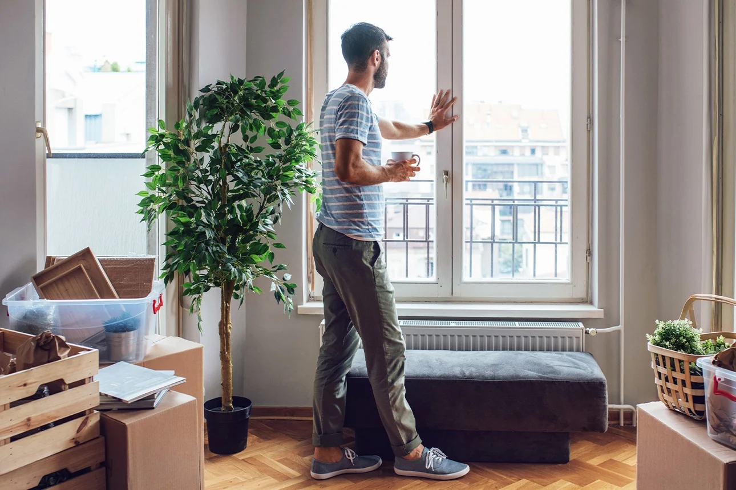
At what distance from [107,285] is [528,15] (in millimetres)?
2208

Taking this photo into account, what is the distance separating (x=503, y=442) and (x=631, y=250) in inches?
41.8

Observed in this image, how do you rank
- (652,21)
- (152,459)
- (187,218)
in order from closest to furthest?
1. (152,459)
2. (187,218)
3. (652,21)

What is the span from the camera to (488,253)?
3025 millimetres

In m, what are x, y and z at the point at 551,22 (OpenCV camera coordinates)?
(0.85, -1.03, 2.93)

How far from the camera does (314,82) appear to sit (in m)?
3.00

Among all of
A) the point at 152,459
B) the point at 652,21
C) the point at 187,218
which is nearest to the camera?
the point at 152,459

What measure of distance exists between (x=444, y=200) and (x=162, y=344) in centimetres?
148

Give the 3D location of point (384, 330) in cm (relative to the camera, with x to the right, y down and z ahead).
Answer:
(6, 29, 217)

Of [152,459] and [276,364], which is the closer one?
[152,459]

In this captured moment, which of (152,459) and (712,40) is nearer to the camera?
(152,459)

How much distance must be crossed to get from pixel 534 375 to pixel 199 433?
1.27 m

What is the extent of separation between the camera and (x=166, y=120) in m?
2.52

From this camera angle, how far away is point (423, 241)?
3.04 m

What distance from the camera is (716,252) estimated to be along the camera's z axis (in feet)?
7.74

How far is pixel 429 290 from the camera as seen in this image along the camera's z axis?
9.87 ft

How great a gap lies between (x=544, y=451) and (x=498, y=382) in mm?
338

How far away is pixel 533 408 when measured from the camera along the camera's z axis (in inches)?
91.5

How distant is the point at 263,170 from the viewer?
241cm

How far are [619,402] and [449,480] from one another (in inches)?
39.4

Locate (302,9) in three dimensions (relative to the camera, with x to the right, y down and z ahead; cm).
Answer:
(-30, -108, 290)

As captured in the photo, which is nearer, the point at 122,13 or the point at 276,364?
the point at 122,13

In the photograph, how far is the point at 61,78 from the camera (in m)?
2.04
